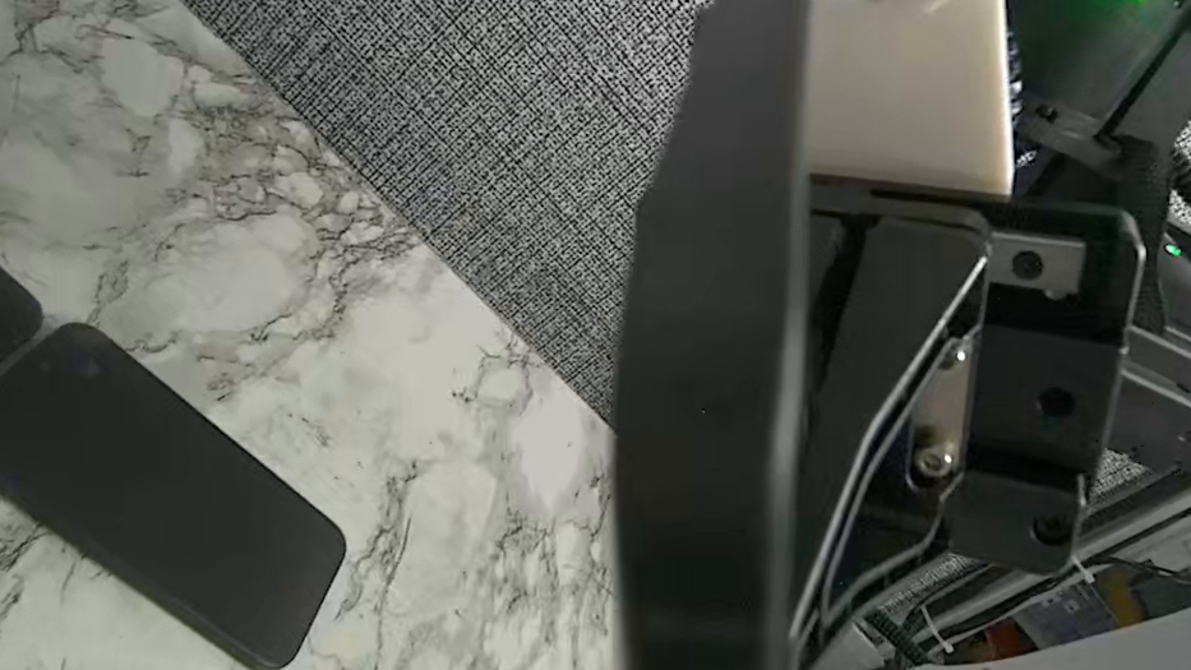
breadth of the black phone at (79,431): 67 mm
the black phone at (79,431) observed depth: 325 mm
